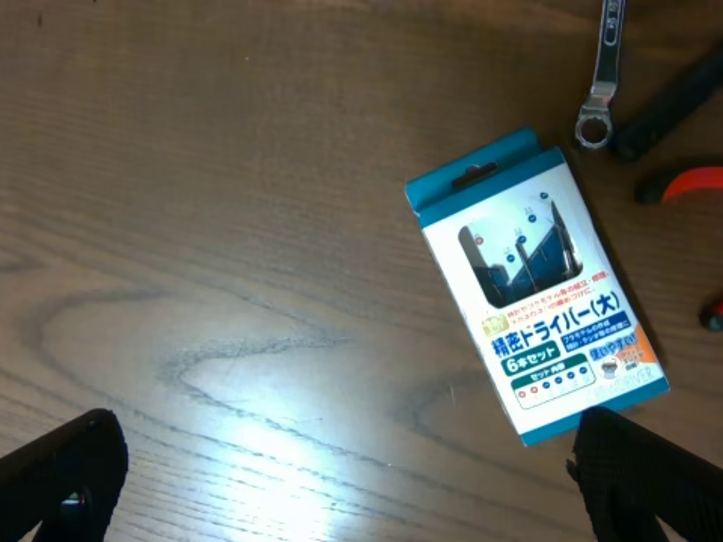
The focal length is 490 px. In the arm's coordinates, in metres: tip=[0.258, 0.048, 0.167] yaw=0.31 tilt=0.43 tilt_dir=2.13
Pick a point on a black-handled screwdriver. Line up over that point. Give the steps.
Black-handled screwdriver: pixel (692, 91)
Spot straight below the gripper: (378, 326)
Error right in the image ≈ 0.156 m
Error up in the image ≈ 0.122 m
Image right, in the arm's axes = (cos(yaw), sin(yaw)) = (cos(0.31), sin(0.31)) = (0.952, 0.305)
Image up, in the arm's axes = (-sin(yaw), cos(yaw)) = (-0.305, 0.952)
Move = error right · image right + error up · image up = 0.156 · (0.952, 0.305) + 0.122 · (-0.305, 0.952) = (0.111, 0.164) m
Goal = tip + move = (0.258, 0.048) + (0.111, 0.164) = (0.369, 0.212) m
Length of the move = √(0.111² + 0.164²) = 0.198 m
Already lined up (within 0.02 m)? 0.198 ≥ 0.02, so no
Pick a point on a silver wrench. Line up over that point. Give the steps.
Silver wrench: pixel (594, 125)
Spot straight below the gripper: (378, 326)
Error right in the image ≈ 0.112 m
Error up in the image ≈ 0.108 m
Image right, in the arm's axes = (cos(yaw), sin(yaw)) = (cos(0.31), sin(0.31)) = (0.952, 0.305)
Image up, in the arm's axes = (-sin(yaw), cos(yaw)) = (-0.305, 0.952)
Move = error right · image right + error up · image up = 0.112 · (0.952, 0.305) + 0.108 · (-0.305, 0.952) = (0.074, 0.137) m
Goal = tip + move = (0.258, 0.048) + (0.074, 0.137) = (0.332, 0.185) m
Length of the move = √(0.074² + 0.137²) = 0.156 m
Already lined up (within 0.02 m)? 0.156 ≥ 0.02, so no
